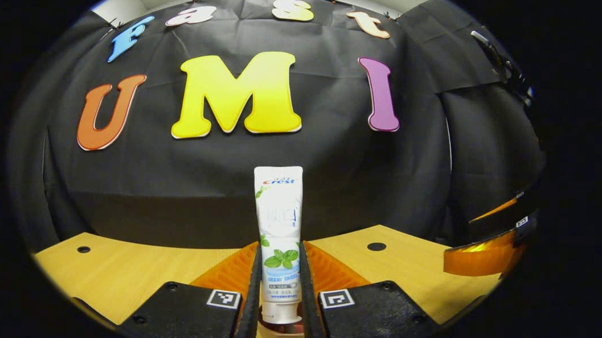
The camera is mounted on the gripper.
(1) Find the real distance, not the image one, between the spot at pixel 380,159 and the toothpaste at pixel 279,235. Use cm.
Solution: 47.6 centimeters
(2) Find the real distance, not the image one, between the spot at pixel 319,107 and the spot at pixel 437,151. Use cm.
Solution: 54.5 centimeters
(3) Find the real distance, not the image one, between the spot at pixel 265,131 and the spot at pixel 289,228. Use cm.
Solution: 34.7 centimeters
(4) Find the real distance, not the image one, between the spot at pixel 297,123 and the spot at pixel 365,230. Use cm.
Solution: 39.2 centimeters
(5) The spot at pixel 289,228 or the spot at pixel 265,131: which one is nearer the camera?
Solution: The spot at pixel 289,228
